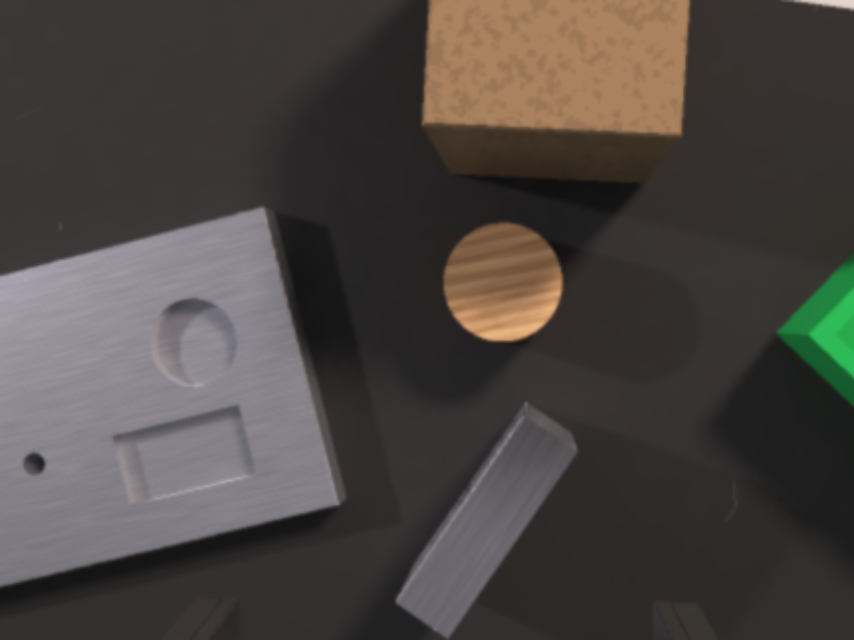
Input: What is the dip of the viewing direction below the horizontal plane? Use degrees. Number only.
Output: 83
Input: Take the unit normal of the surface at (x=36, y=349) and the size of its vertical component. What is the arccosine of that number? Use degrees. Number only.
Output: 0
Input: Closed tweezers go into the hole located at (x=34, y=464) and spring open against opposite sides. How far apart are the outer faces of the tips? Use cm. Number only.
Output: 0.8
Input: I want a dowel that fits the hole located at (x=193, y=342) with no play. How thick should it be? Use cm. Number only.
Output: 3.1
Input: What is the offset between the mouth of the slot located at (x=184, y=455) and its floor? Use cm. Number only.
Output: 0.5
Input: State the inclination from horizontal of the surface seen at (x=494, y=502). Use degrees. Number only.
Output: 0
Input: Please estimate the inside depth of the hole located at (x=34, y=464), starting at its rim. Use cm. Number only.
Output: 1.1
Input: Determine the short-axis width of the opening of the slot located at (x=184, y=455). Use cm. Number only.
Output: 2.6
